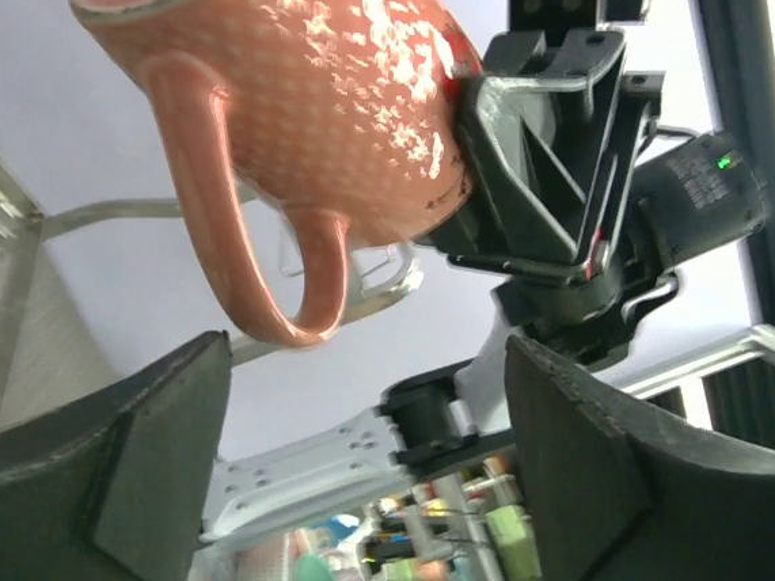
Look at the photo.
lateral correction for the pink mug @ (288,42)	left
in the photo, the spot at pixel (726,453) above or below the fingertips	below
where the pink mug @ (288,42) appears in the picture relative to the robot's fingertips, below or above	above
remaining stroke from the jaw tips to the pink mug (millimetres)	29
